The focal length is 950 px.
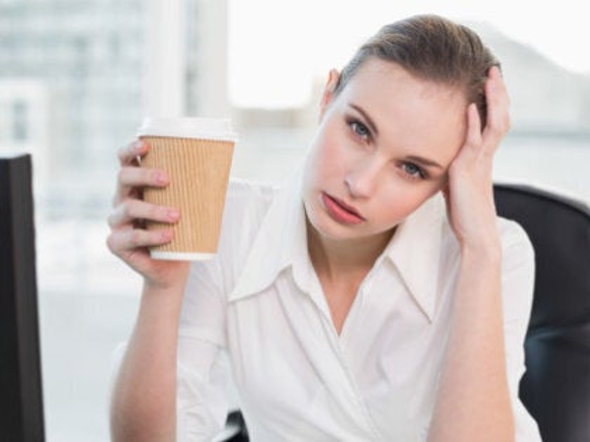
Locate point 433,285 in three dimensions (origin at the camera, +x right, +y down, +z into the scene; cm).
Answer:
(20, 9, 138)

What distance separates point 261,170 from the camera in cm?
270

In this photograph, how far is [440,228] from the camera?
1425 mm

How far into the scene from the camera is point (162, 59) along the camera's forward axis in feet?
8.48

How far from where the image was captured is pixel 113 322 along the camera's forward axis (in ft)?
9.52

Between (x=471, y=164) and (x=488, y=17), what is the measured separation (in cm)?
126

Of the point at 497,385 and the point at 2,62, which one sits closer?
the point at 497,385

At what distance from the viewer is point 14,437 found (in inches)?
28.8

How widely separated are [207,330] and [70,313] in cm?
166

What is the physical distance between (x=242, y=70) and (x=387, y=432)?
1487 millimetres

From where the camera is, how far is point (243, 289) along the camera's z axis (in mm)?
1393

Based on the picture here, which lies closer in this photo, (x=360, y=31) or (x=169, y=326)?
(x=169, y=326)

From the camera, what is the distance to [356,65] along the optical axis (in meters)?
1.30

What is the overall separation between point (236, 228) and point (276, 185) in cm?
11

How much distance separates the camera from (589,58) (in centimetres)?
236

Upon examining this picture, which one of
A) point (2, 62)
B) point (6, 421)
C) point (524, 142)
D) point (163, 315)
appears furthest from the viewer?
point (2, 62)

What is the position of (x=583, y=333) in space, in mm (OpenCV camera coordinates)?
(404, 157, 1331)

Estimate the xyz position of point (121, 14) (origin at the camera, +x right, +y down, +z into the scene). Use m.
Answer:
(-0.50, -0.60, 2.74)

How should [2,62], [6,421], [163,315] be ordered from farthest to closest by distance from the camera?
[2,62], [163,315], [6,421]

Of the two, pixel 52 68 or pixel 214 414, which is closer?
pixel 214 414

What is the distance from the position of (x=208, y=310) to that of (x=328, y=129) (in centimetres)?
34

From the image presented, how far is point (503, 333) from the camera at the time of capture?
4.14 ft

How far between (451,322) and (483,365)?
0.07 meters
